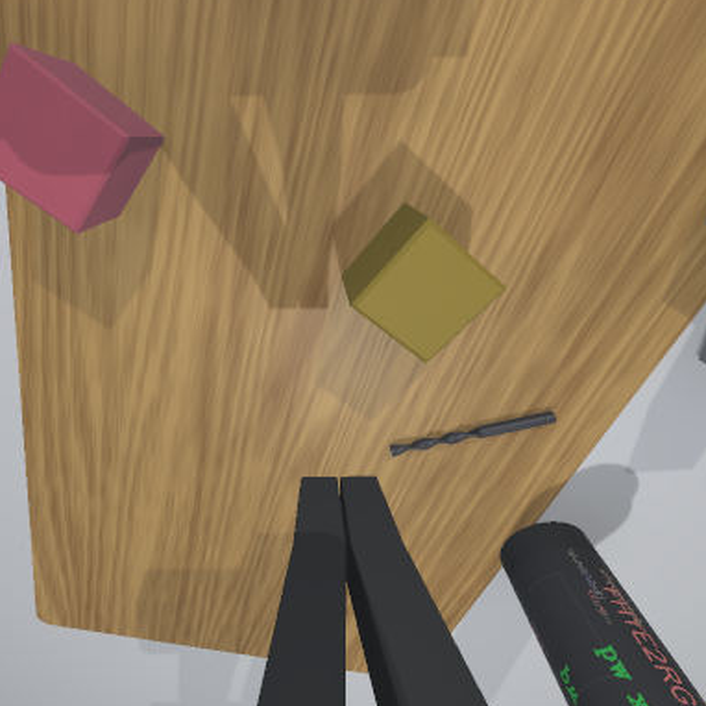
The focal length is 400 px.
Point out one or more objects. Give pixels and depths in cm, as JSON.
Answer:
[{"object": "block", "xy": [418, 283], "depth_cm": 12.4}]

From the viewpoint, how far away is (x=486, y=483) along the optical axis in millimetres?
216

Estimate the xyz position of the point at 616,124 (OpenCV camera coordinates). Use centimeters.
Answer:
(8.3, -7.4, 14.3)

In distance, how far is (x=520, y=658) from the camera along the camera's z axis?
0.993ft

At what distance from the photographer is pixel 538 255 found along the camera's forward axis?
0.529 ft

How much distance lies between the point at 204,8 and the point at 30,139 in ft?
0.208

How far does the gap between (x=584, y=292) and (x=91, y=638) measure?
0.355m

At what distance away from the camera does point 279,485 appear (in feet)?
0.666

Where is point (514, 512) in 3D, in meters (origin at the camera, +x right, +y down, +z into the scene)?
(0.081, 0.084, 0.229)

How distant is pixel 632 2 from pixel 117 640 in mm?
405

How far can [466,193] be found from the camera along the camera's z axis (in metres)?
0.147

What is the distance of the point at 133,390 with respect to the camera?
0.549ft

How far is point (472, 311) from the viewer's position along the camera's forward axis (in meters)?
0.131

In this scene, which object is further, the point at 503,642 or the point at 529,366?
the point at 503,642

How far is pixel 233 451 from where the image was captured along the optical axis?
0.190m

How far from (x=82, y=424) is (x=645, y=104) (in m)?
0.248
